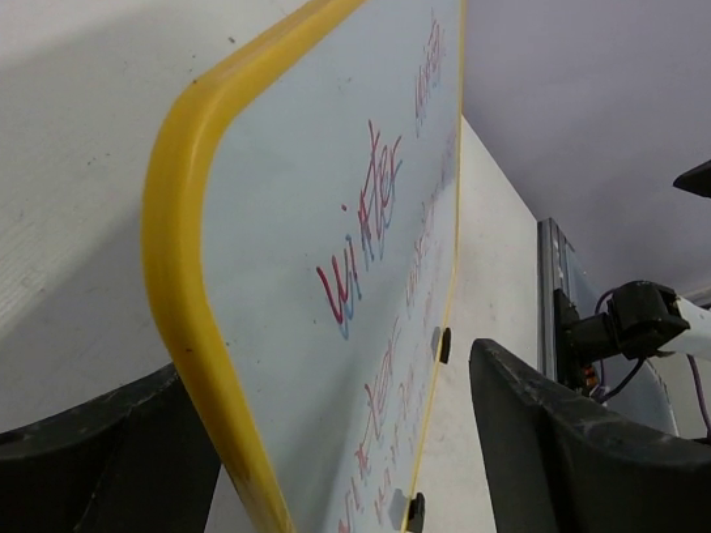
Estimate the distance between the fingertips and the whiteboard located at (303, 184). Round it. About 6 centimetres.
